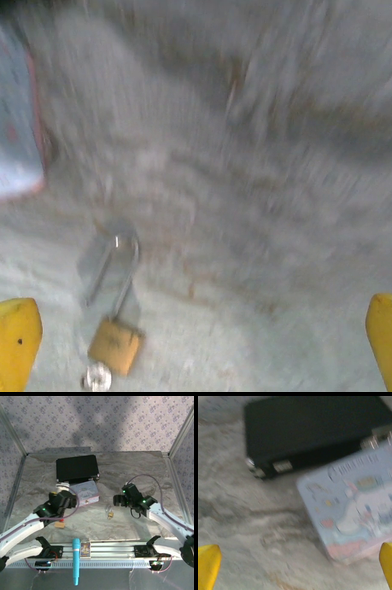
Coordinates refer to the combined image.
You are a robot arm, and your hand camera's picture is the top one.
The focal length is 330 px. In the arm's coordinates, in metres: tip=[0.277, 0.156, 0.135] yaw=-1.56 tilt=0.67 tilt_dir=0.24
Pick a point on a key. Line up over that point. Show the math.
Key: pixel (97, 376)
Spot straight below the gripper: (239, 282)
Offset right in the picture ≈ -0.096 m
Offset up in the picture ≈ -0.060 m
Picture right, in the arm's axes = (cos(yaw), sin(yaw)) = (cos(-1.56), sin(-1.56)) = (0.011, -1.000)
Picture up, in the arm's axes = (-sin(yaw), cos(yaw)) = (1.000, 0.011)
Move = offset right × picture right + offset up × picture up = -0.096 × (0.011, -1.000) + (-0.060) × (1.000, 0.011) = (-0.061, 0.095) m
New position = tip + move = (0.277, 0.156) + (-0.061, 0.095) = (0.216, 0.251) m
Distance to move = √((-0.061)² + 0.095²) = 0.113 m
Lined up to begin with (within 0.02 m)? 0.113 ≥ 0.02, so no
